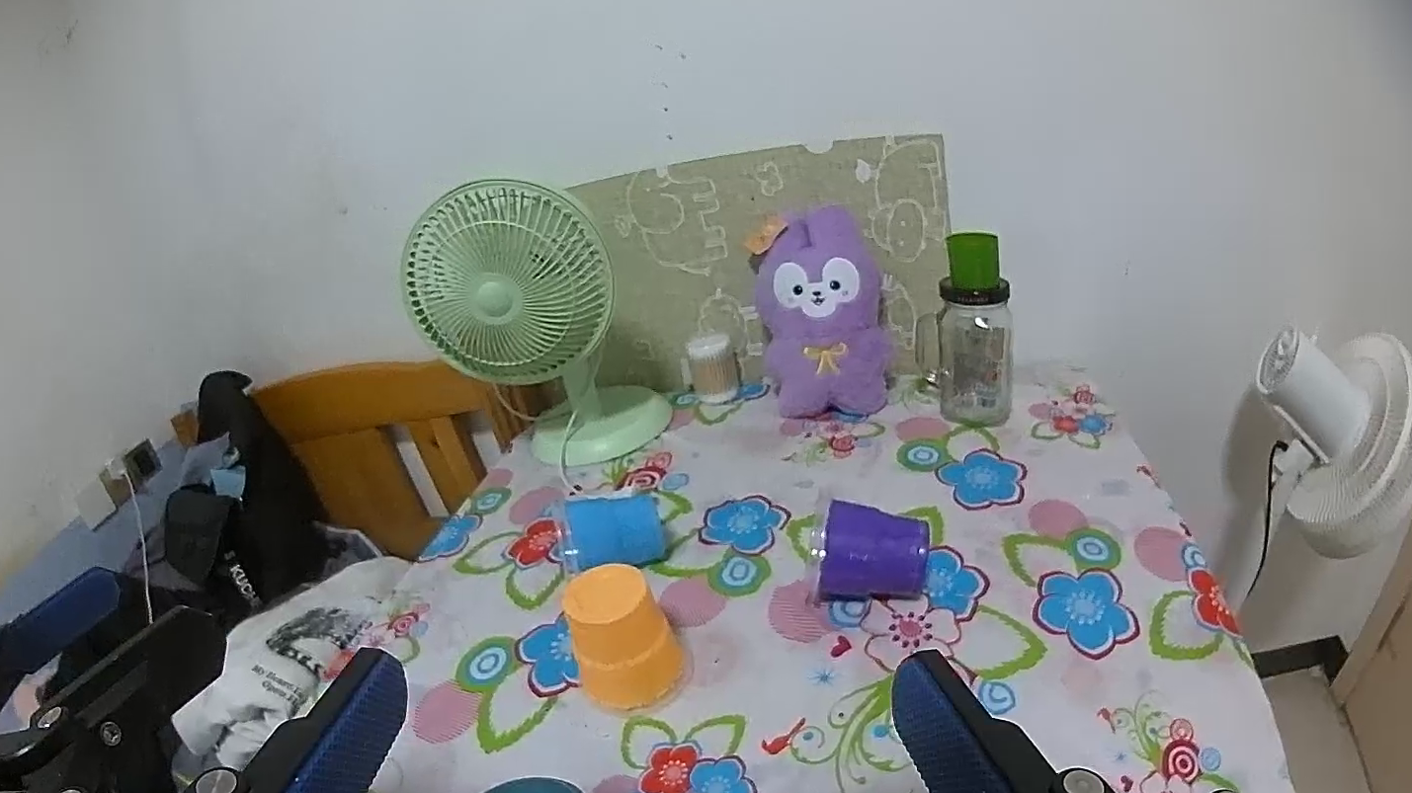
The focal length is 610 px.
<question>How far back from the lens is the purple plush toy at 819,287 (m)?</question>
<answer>0.590 meters</answer>
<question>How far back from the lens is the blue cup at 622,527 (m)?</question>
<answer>0.467 meters</answer>
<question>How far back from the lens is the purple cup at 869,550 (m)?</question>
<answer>0.372 meters</answer>
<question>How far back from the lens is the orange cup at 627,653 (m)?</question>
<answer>0.349 meters</answer>
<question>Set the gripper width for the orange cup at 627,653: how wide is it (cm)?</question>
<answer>6.0 centimeters</answer>
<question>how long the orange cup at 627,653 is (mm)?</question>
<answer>91 millimeters</answer>
